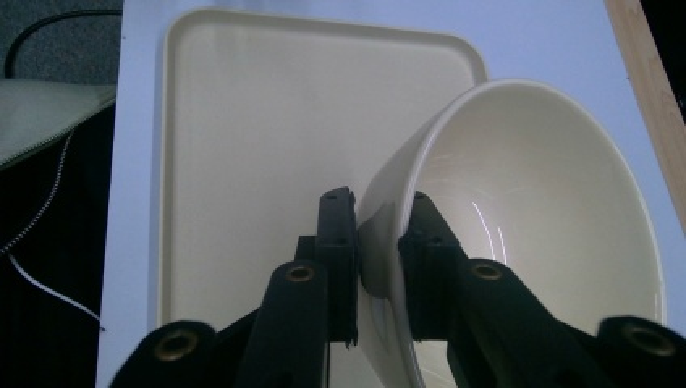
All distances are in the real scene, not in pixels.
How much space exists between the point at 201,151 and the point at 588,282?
0.234 m

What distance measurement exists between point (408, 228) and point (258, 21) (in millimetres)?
260

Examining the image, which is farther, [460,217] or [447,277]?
[460,217]

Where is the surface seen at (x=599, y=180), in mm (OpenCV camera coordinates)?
(98, -5, 133)

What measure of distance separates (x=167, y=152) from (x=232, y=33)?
11.0 cm

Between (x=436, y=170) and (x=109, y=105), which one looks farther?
(x=109, y=105)

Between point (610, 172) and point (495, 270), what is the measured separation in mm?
95

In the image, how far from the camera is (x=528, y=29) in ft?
1.212

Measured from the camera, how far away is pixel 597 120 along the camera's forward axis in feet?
1.184

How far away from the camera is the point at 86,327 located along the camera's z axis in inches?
9.69

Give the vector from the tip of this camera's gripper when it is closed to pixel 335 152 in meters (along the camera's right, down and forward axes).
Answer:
(-0.014, -0.038, 0.160)

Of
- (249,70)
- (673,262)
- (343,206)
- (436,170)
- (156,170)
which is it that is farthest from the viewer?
(673,262)

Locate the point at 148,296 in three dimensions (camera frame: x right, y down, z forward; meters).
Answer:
(-0.120, 0.064, 0.217)

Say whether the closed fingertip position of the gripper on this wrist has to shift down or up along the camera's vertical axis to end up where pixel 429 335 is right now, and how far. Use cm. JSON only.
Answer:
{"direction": "down", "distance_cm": 2.3}

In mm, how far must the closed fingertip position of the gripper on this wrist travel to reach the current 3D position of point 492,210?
89

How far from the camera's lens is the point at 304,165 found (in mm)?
263

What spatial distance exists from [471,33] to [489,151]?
0.244 metres

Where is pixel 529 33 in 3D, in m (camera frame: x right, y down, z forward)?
(0.198, -0.170, 0.368)

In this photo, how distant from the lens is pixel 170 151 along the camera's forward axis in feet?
0.787

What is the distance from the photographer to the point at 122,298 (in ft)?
0.697

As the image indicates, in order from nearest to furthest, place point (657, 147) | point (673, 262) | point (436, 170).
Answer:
point (436, 170)
point (673, 262)
point (657, 147)

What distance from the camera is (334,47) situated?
298 millimetres

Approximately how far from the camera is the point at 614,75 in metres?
0.386

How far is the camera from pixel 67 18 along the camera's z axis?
3.049ft

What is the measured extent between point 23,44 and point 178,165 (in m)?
1.013

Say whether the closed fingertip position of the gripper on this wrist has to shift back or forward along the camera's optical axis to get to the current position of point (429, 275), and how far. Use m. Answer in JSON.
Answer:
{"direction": "back", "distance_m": 0.041}

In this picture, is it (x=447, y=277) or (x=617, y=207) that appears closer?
(x=447, y=277)
